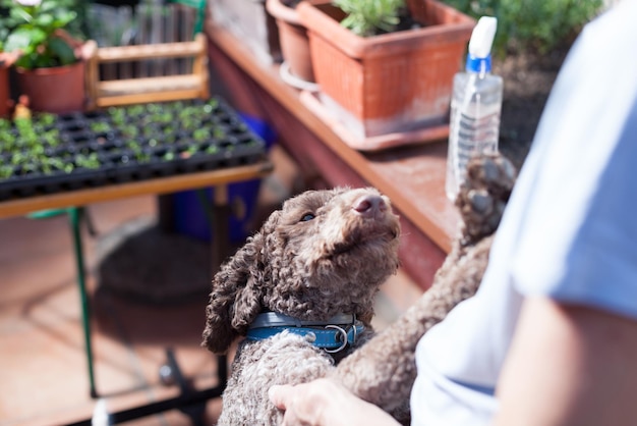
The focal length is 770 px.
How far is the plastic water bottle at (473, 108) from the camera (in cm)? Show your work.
Edge pixels: (494, 17), (451, 201)
True span ≈ 37.8 cm
Apparent span = √((494 - 451)² + (201 - 17)²) = 189 px
Distance from the camera = focal length × true span / apparent span = 770 × 37.8 / 189 = 154.0 cm
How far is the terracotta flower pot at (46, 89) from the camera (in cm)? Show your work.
Edge pixels: (20, 86), (84, 86)
True span ≈ 21.6 cm
Apparent span = 84 - 20 = 64 px
Distance from the camera = focal length × true span / apparent span = 770 × 21.6 / 64 = 259.9 cm
